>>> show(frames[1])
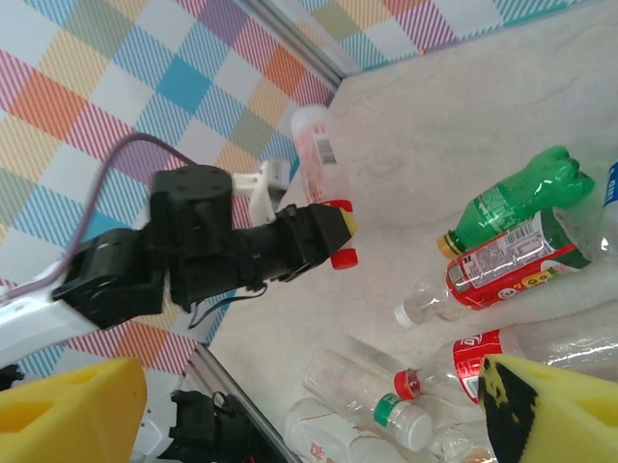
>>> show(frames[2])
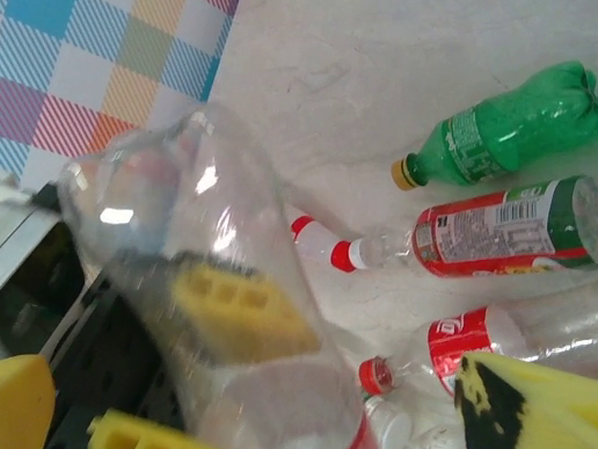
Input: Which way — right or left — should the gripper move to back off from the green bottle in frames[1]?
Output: Left.
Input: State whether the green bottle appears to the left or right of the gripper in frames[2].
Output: Right.
